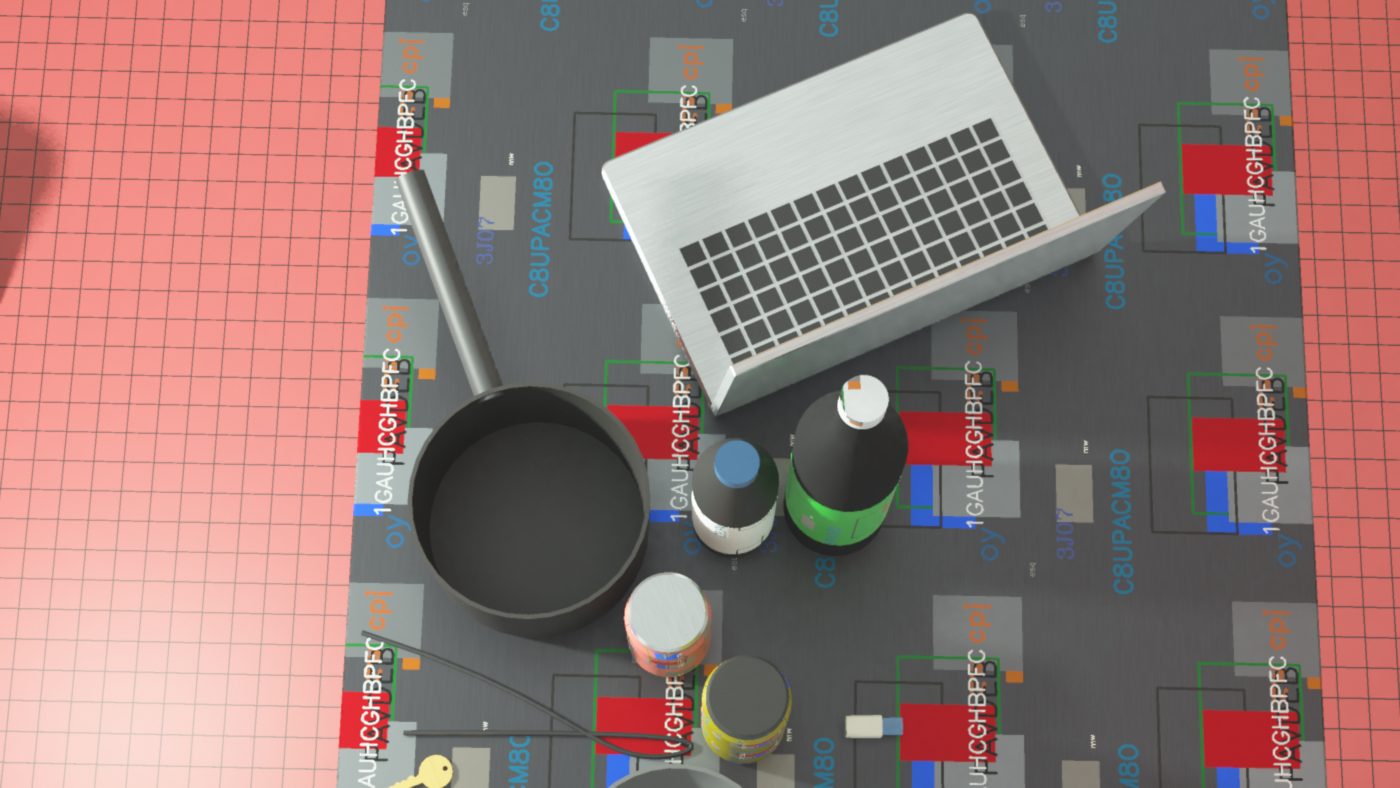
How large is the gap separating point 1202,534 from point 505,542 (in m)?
0.52

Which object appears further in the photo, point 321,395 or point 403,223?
point 321,395

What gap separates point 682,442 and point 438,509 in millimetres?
188

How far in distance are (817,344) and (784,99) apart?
0.30 metres

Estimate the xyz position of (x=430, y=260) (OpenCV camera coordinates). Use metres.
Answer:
(-0.192, -0.095, 1.645)

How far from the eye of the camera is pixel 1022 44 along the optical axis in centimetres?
181.2

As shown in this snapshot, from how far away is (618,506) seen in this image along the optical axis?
1.71 m

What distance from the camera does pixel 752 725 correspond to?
5.026ft

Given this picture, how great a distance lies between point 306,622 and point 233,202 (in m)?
0.51

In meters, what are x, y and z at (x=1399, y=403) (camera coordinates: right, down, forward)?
(0.802, 0.011, 2.645)

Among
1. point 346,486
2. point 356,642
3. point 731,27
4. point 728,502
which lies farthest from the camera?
point 346,486

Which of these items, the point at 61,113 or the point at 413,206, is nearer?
the point at 413,206

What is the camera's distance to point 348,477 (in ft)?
8.58

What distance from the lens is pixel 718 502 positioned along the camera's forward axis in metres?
1.57

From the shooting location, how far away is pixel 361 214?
8.859ft

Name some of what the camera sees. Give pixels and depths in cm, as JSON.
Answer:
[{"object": "jar", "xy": [745, 709], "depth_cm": 153.5}, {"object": "laptop", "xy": [851, 212], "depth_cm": 176.1}]

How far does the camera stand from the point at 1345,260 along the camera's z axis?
8.827 ft

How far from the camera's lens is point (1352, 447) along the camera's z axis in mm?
2630
